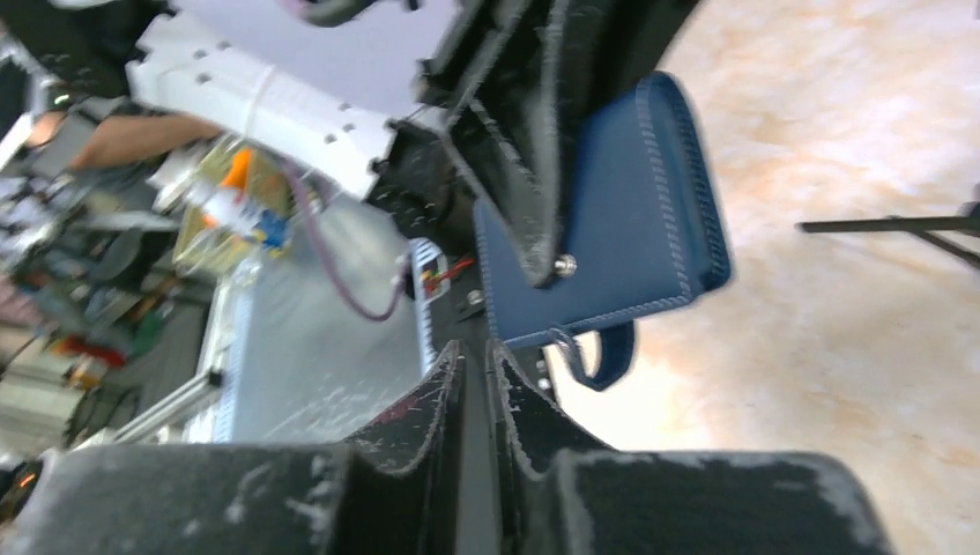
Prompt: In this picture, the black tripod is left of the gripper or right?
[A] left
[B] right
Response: B

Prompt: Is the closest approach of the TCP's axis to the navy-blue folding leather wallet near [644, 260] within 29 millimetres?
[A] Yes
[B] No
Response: B

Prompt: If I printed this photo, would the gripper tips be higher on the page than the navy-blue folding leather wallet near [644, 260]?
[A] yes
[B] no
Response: B

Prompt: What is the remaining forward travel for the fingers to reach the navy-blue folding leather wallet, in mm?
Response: 25 millimetres

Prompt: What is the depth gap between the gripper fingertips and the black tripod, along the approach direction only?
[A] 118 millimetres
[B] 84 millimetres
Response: A

